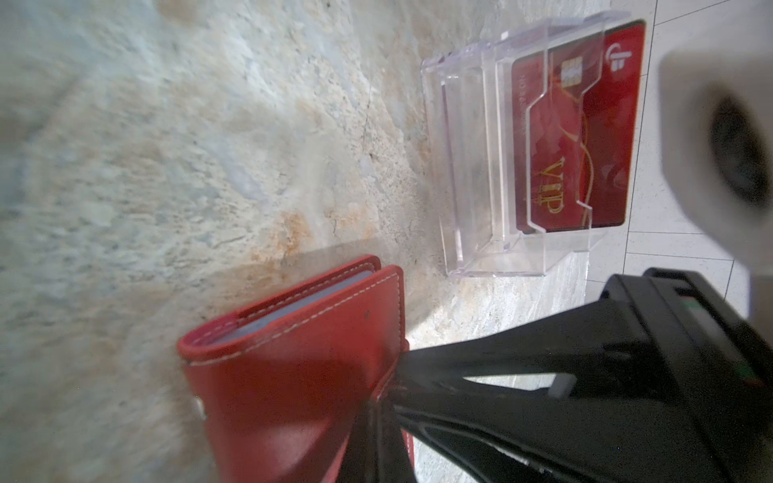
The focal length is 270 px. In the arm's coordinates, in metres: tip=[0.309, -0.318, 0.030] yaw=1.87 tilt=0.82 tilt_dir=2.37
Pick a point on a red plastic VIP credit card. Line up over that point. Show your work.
Red plastic VIP credit card: pixel (573, 106)
Spot straight below the gripper: (355, 399)
Gap right in the picture: about 0.107 m
Gap up in the picture: about 0.114 m
Picture right, in the arm's axes = (cos(yaw), sin(yaw)) = (cos(1.87), sin(1.87)) = (-0.295, 0.956)
Picture up, in the arm's axes = (-sin(yaw), cos(yaw)) = (-0.956, -0.295)
Move = gap right * picture right + gap up * picture up = 0.107 * (-0.295, 0.956) + 0.114 * (-0.956, -0.295) = (-0.141, 0.069) m
Goal = tip + move = (0.309, -0.318) + (-0.141, 0.069) = (0.168, -0.249) m
Length of the move = sqrt((-0.141)^2 + 0.069^2) = 0.157 m
Lined up to begin with (within 0.02 m)? 0.157 >= 0.02, so no
